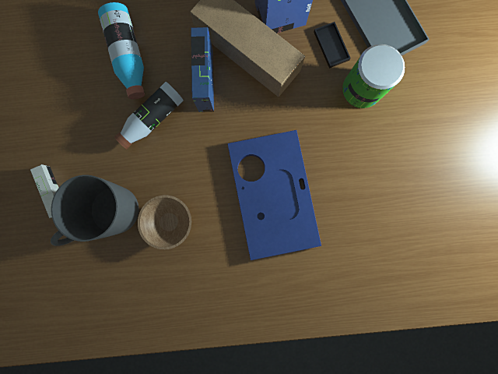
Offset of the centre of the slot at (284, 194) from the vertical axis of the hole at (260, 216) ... 5.8 centimeters
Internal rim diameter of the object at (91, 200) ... 9.5 centimeters
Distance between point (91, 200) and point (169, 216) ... 14.2 centimeters
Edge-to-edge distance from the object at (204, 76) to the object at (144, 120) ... 2.5 centimeters
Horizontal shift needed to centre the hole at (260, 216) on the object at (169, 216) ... 16.7 centimeters
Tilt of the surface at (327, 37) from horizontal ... 0 deg
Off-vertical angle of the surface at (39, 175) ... 90 deg
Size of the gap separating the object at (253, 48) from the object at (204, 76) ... 0.7 centimeters
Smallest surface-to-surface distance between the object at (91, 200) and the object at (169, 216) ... 0.9 centimeters
